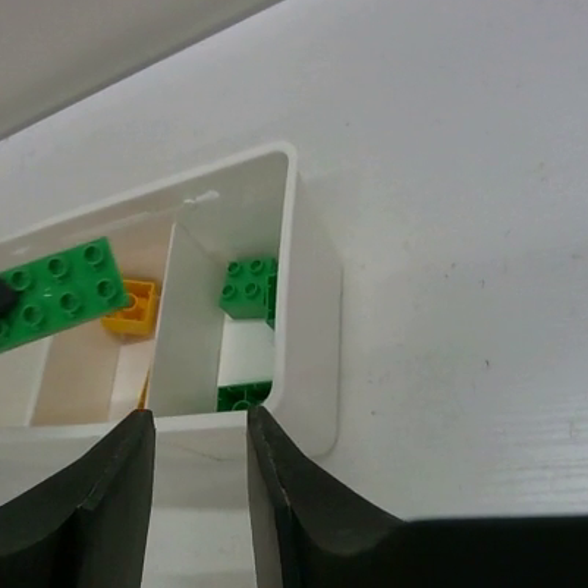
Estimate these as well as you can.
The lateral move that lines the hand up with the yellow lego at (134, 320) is 5.1 cm left.
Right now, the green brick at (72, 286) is 11.7 cm from the gripper tips.
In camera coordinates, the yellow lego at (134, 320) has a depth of 38.6 cm.
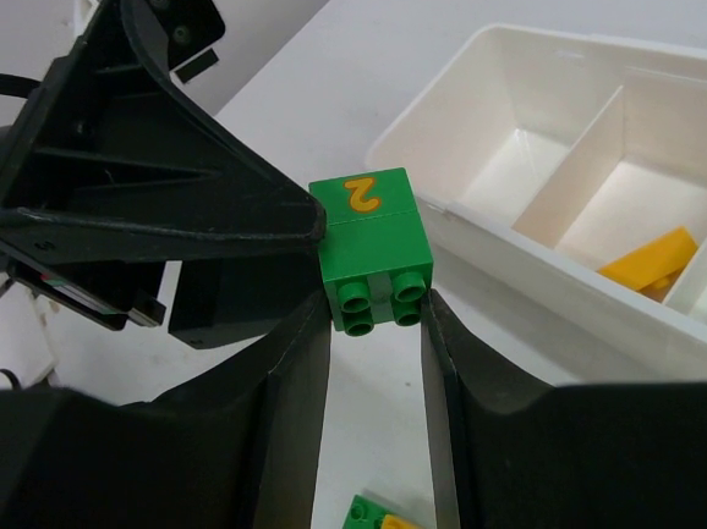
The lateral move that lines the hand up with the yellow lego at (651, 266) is 14.2 cm right.
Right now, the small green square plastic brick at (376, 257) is 2.0 cm from the gripper tips.
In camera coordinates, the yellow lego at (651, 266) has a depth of 25.4 cm.
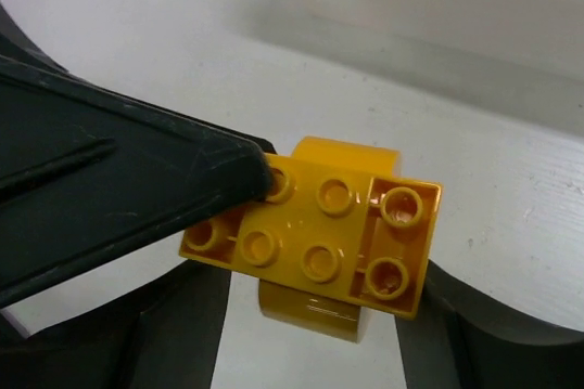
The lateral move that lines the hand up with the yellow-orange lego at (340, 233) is 0.9 cm right.
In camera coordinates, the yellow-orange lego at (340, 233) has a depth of 10.2 cm.
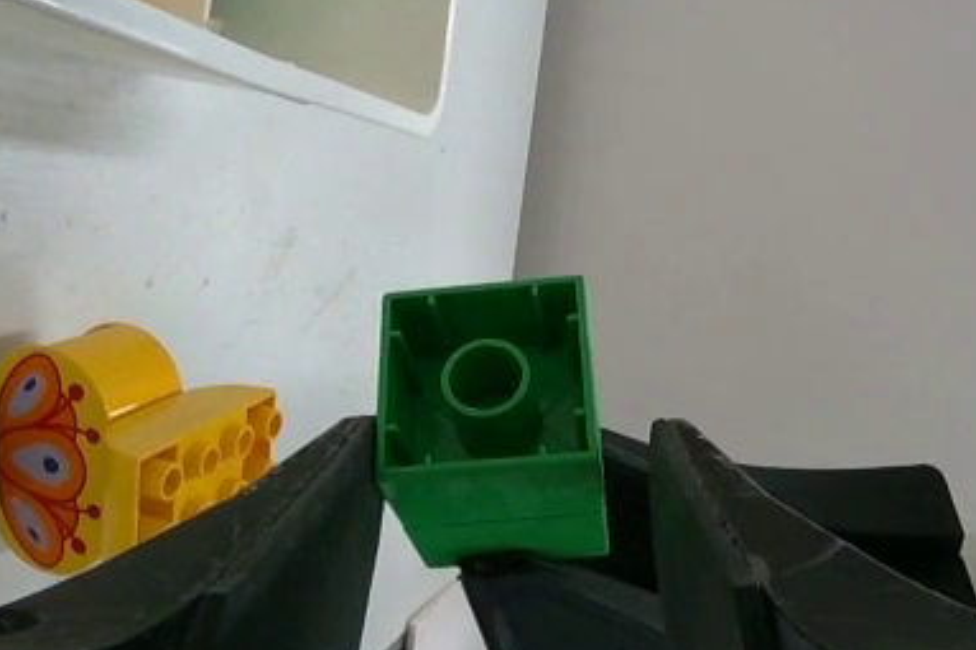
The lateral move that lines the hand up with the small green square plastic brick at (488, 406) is 0.7 cm left.
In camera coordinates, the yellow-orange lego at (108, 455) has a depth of 23.6 cm.
